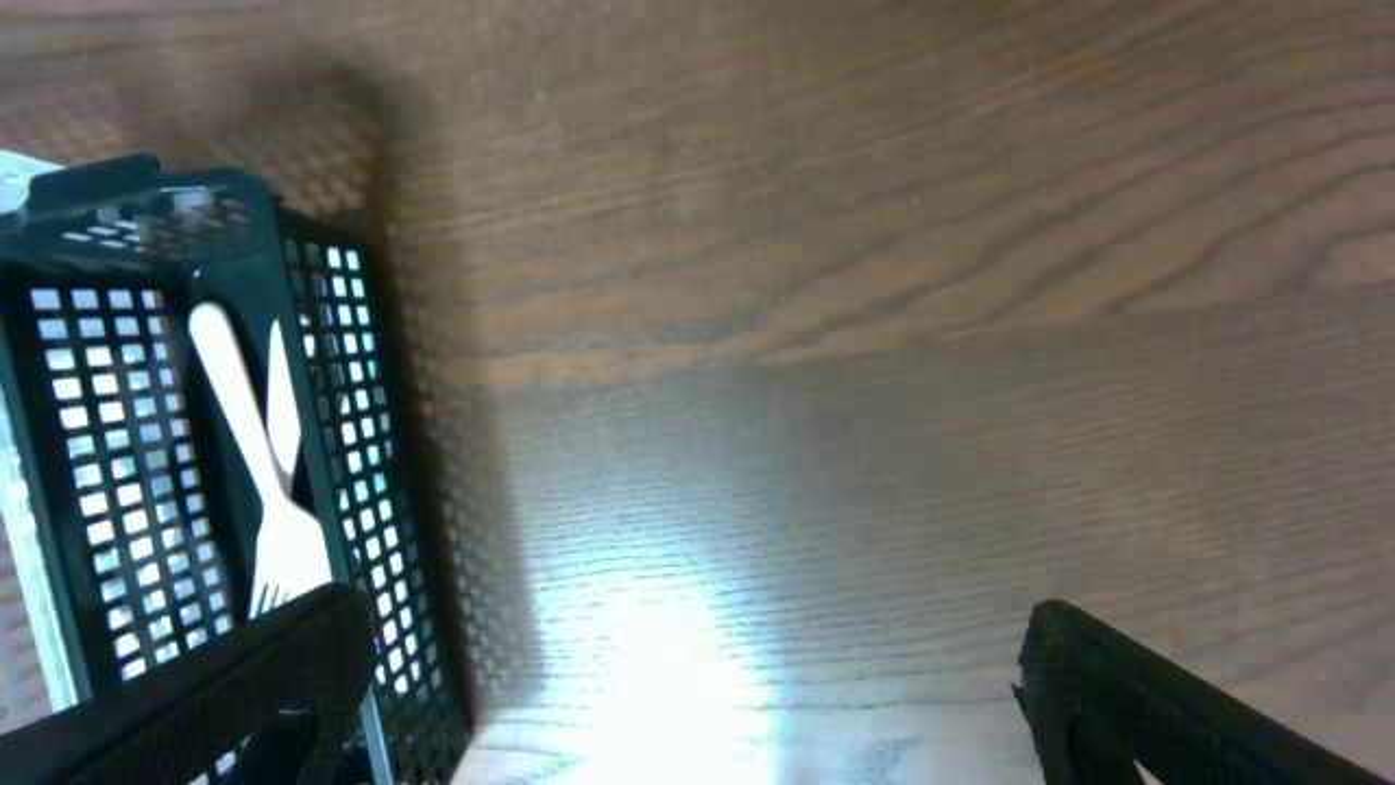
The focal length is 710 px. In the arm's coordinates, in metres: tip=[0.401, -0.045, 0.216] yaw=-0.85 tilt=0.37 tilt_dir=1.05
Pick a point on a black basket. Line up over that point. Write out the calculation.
Black basket: at (134, 240)
Spot straight below the gripper: (757, 428)
Gap right in the picture ≈ -0.258 m
Gap up in the picture ≈ 0.080 m
Picture right, in the arm's axes = (cos(yaw), sin(yaw)) = (cos(-0.85), sin(-0.85)) = (0.660, -0.751)
Picture up, in the arm's axes = (-sin(yaw), cos(yaw)) = (0.751, 0.660)
Move = gap right · picture right + gap up · picture up = -0.258 · (0.660, -0.751) + 0.080 · (0.751, 0.660) = (-0.110, 0.247) m
New position = tip + move = (0.401, -0.045) + (-0.110, 0.247) = (0.291, 0.202) m
Distance to move = √((-0.110)² + 0.247²) = 0.270 m
Lined up before moving (within 0.02 m)? 0.270 ≥ 0.02, so no
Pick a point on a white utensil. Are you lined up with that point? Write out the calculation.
White utensil: at (293, 557)
Spot straight below the gripper: (757, 428)
Gap right in the picture ≈ -0.220 m
Gap up in the picture ≈ -0.065 m
Picture right, in the arm's axes = (cos(yaw), sin(yaw)) = (cos(-0.85), sin(-0.85)) = (0.660, -0.751)
Picture up, in the arm's axes = (-sin(yaw), cos(yaw)) = (0.751, 0.660)
Move = gap right · picture right + gap up · picture up = -0.220 · (0.660, -0.751) + (-0.065) · (0.751, 0.660) = (-0.194, 0.122) m
New position = tip + move = (0.401, -0.045) + (-0.194, 0.122) = (0.207, 0.077) m
Distance to move = √((-0.194)² + 0.122²) = 0.229 m
Lined up (within 0.02 m)? 0.229 ≥ 0.02, so no
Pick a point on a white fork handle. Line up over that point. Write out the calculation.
White fork handle: at (210, 328)
Spot straight below the gripper: (757, 428)
Gap right in the picture ≈ -0.264 m
Gap up in the picture ≈ 0.044 m
Picture right, in the arm's axes = (cos(yaw), sin(yaw)) = (cos(-0.85), sin(-0.85)) = (0.660, -0.751)
Picture up, in the arm's axes = (-sin(yaw), cos(yaw)) = (0.751, 0.660)
Move = gap right · picture right + gap up · picture up = -0.264 · (0.660, -0.751) + 0.044 · (0.751, 0.660) = (-0.141, 0.227) m
New position = tip + move = (0.401, -0.045) + (-0.141, 0.227) = (0.260, 0.182) m
Distance to move = √((-0.141)² + 0.227²) = 0.267 m
Lined up before moving (within 0.02 m)? 0.267 ≥ 0.02, so no
